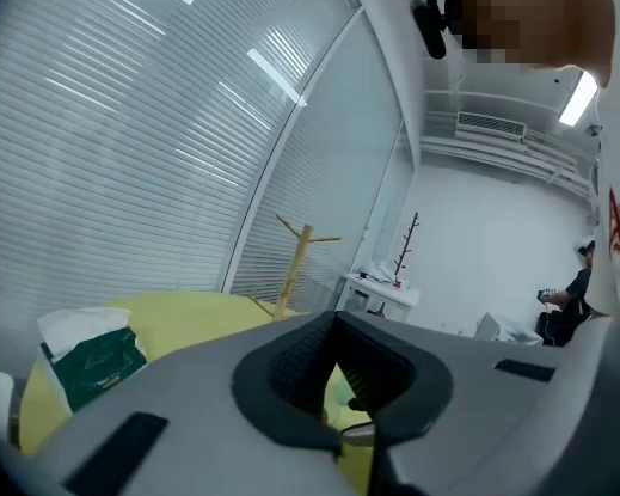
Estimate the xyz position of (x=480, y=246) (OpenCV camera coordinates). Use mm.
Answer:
(2212, 50, 1756)

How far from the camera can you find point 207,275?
0.62m

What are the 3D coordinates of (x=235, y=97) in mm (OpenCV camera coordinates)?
(-245, -452, 431)

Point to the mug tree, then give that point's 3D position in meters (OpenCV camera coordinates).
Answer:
(296,261), at (-0.028, 0.028, 0.383)

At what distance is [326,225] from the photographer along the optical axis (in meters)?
1.03

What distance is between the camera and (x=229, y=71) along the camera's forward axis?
37.2cm

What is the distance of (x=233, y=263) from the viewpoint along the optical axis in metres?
0.65

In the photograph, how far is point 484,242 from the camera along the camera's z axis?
5.681 ft

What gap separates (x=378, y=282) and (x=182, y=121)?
5.202 ft

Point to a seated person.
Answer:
(566, 304)

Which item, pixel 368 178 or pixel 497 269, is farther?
pixel 497 269

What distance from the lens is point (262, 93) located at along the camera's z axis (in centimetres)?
47.8

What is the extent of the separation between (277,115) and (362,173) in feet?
2.44

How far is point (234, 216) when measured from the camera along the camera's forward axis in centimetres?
62.3

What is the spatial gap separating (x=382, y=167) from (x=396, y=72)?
0.81 m

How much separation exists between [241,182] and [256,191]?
60 millimetres

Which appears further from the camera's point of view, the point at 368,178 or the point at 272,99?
the point at 368,178

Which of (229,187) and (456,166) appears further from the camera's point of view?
(456,166)

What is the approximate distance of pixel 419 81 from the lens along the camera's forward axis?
4.215 feet
